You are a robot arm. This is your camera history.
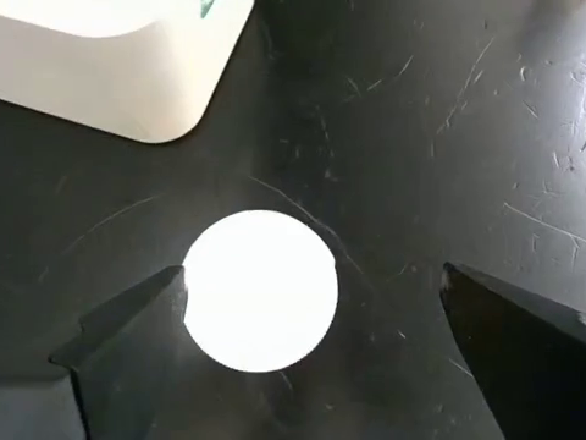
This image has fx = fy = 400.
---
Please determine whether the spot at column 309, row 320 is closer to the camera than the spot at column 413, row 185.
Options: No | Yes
Yes
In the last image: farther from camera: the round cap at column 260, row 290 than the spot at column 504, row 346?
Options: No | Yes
Yes
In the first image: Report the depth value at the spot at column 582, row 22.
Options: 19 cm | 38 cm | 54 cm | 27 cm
27 cm
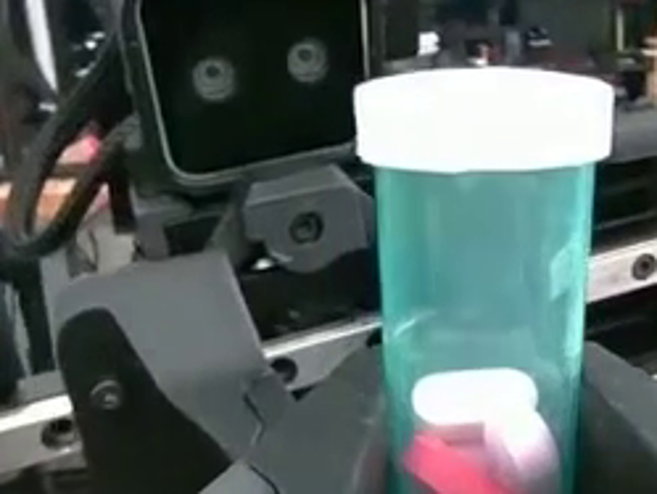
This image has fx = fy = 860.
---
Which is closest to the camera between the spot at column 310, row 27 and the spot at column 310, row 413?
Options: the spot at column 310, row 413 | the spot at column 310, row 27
the spot at column 310, row 413
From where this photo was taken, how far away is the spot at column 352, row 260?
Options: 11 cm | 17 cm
17 cm
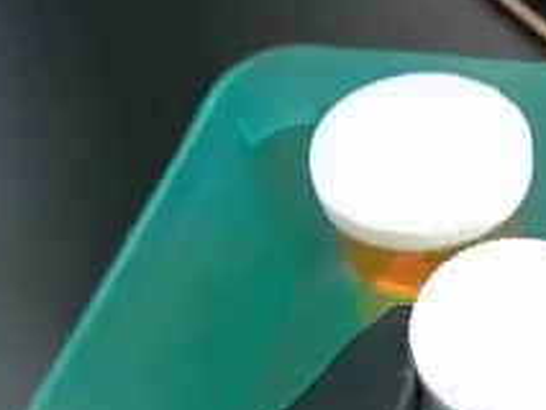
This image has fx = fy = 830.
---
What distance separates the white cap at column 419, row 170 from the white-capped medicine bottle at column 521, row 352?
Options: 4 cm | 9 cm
9 cm
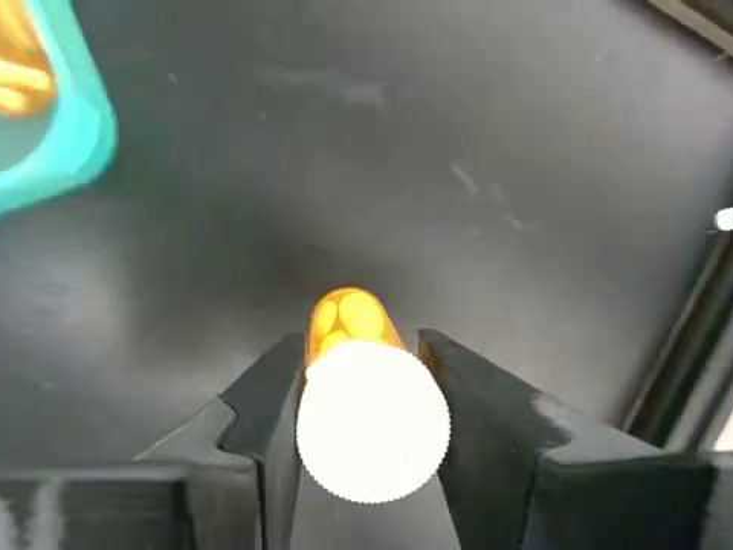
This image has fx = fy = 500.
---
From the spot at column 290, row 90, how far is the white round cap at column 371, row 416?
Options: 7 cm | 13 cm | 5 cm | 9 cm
13 cm
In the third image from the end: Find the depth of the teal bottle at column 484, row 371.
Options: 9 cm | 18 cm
9 cm
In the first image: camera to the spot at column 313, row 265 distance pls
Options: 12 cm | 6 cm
12 cm
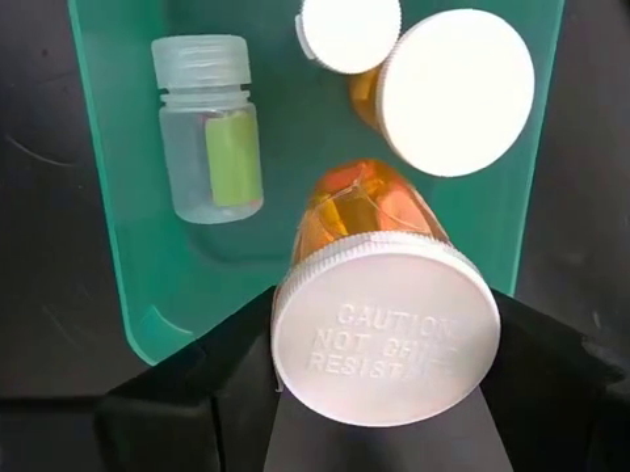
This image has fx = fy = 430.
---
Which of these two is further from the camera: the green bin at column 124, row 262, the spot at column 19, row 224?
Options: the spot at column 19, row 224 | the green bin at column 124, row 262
the spot at column 19, row 224
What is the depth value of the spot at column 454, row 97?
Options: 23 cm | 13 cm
13 cm
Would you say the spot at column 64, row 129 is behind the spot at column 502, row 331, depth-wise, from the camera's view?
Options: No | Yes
Yes
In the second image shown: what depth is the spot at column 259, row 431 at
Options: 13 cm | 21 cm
13 cm
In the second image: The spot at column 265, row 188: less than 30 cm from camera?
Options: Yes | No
Yes
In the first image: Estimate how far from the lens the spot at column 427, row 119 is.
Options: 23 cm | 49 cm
23 cm
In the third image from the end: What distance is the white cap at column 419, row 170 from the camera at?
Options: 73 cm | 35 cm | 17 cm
17 cm
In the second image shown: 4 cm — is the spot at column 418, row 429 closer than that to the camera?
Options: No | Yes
No
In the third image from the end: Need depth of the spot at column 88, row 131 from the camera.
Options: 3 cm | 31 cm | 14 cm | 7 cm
31 cm
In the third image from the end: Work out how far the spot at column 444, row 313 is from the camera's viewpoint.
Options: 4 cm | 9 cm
9 cm
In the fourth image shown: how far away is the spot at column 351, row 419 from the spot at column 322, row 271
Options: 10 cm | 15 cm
10 cm
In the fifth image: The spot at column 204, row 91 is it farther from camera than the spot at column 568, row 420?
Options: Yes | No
Yes
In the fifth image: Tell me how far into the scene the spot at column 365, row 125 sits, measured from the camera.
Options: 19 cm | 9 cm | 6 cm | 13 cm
19 cm
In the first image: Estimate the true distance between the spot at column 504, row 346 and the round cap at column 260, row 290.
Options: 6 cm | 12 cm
6 cm
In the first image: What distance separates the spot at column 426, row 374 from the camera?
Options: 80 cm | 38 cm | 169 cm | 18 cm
18 cm
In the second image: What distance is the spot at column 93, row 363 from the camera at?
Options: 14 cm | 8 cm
14 cm
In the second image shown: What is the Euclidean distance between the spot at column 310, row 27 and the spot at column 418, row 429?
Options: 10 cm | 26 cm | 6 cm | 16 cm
10 cm
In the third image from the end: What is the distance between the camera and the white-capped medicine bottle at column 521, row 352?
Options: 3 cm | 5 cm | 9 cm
9 cm
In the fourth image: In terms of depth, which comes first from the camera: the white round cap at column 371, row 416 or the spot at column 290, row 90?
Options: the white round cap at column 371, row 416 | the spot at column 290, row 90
the white round cap at column 371, row 416
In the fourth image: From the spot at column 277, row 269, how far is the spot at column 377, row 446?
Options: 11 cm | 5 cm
11 cm
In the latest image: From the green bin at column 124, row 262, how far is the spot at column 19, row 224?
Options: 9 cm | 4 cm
9 cm
